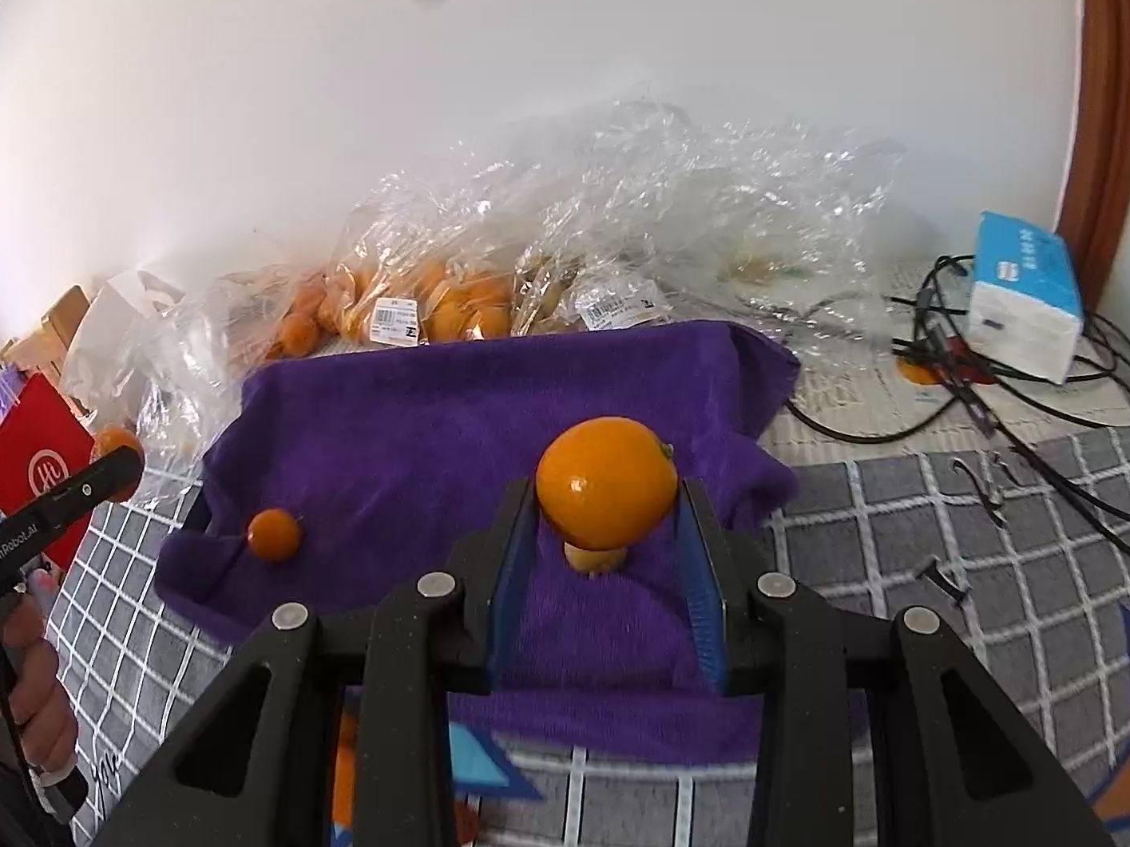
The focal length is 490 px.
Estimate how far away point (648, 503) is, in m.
0.106
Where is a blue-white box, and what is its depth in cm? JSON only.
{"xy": [1024, 296], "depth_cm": 22.7}
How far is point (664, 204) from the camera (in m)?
0.319
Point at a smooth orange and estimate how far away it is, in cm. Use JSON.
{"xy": [606, 492], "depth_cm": 10.4}
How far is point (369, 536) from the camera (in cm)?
23.7
